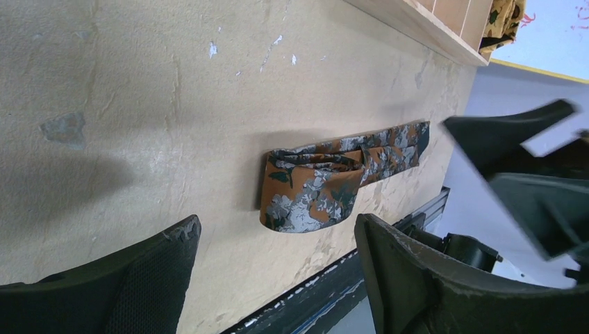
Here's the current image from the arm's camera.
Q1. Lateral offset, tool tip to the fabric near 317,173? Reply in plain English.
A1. Close to 0.021 metres right.

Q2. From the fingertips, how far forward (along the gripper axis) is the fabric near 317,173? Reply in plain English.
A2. Roughly 0.058 metres.

